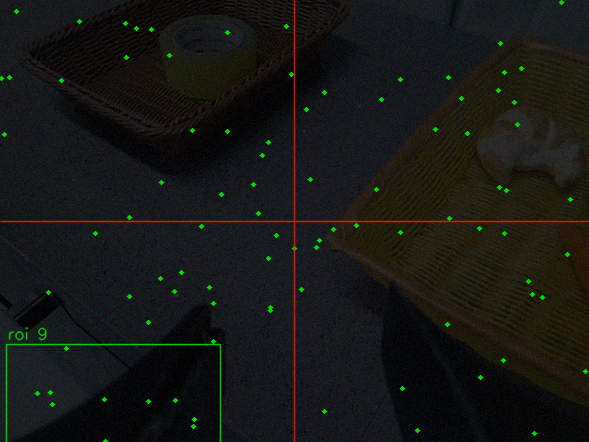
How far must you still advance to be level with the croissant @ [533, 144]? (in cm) 32.8
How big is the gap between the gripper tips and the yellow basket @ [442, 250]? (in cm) 29.7
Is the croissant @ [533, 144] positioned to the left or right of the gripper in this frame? right
